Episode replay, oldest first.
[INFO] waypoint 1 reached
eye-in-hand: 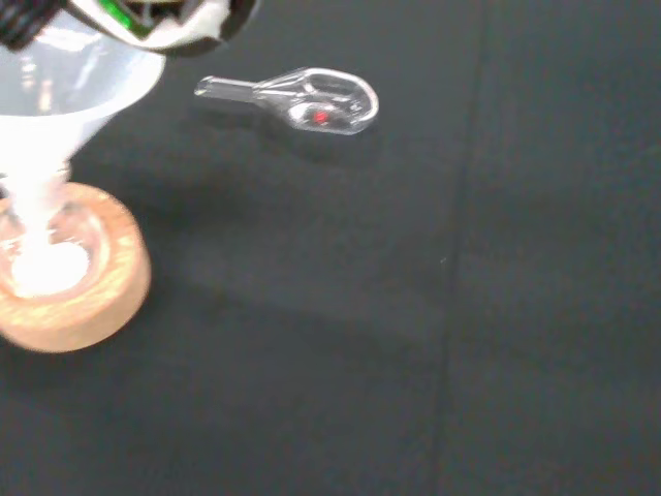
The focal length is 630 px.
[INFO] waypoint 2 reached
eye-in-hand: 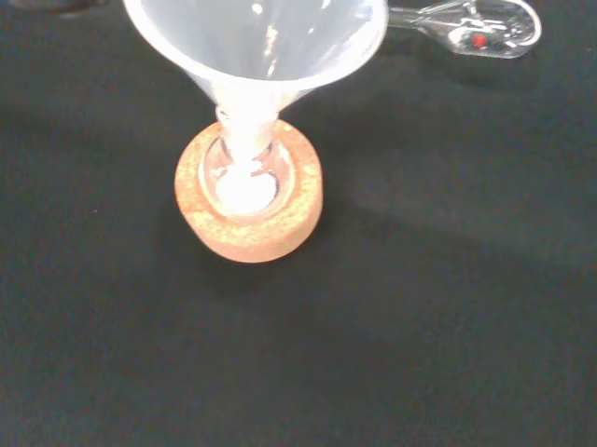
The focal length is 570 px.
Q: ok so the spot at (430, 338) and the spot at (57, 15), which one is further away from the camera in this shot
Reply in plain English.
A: The spot at (57, 15) lies farther out.
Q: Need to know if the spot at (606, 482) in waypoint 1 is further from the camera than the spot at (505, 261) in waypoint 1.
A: no
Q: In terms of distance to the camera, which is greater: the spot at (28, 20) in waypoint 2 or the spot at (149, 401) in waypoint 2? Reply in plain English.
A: I'd go with the spot at (28, 20) in waypoint 2.
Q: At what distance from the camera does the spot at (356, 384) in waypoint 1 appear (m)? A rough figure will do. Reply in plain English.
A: I'd estimate 0.32 m.
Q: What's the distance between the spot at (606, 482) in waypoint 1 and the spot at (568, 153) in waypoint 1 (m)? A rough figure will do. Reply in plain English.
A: Approximately 0.20 m.
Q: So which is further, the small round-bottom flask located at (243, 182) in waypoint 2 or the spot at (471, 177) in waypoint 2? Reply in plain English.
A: The spot at (471, 177) in waypoint 2 is further.
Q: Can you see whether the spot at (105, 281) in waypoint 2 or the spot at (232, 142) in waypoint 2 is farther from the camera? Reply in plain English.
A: the spot at (105, 281) in waypoint 2
